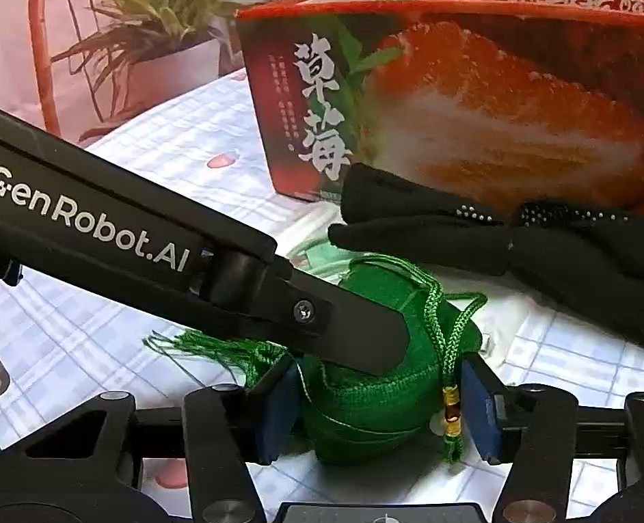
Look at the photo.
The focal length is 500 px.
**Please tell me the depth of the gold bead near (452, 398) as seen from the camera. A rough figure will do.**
5 in

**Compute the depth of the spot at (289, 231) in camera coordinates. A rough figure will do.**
12 in

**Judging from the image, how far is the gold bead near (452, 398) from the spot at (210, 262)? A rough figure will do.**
3 in

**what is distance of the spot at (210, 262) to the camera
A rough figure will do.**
4 in

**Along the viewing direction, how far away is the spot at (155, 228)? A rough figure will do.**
4 in

